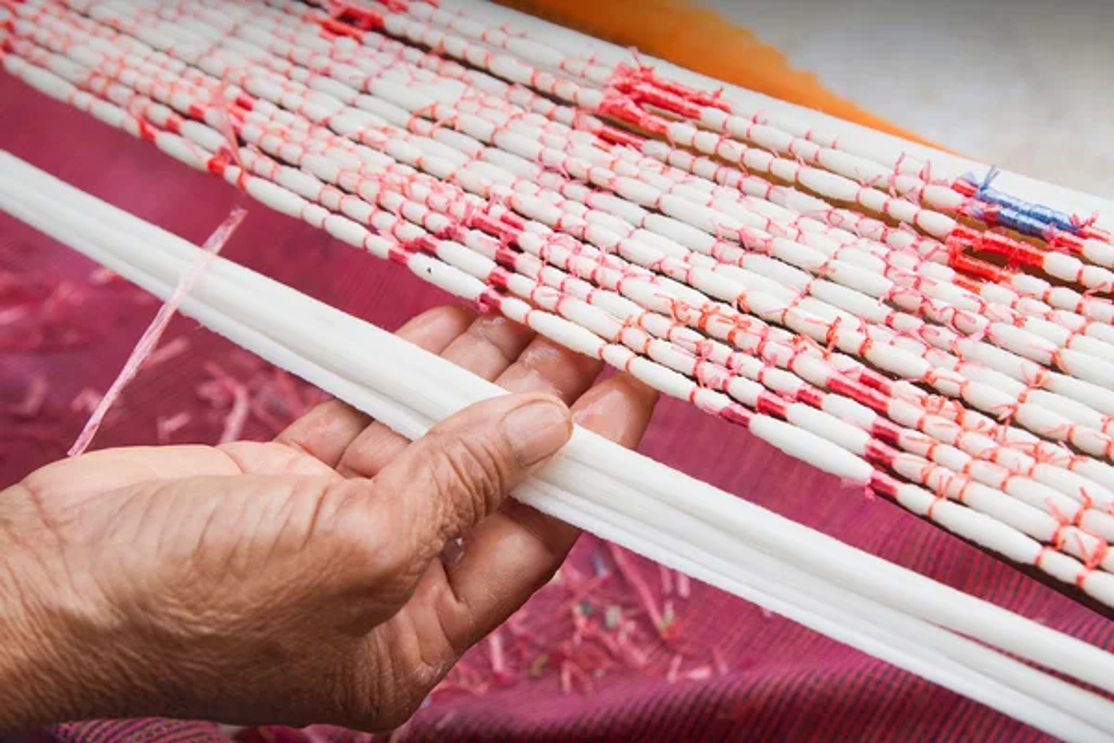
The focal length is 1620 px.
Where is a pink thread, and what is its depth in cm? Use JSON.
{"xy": [156, 329], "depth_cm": 40.1}
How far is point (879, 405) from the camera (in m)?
0.336
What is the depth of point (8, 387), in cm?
54.5
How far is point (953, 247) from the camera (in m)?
0.357
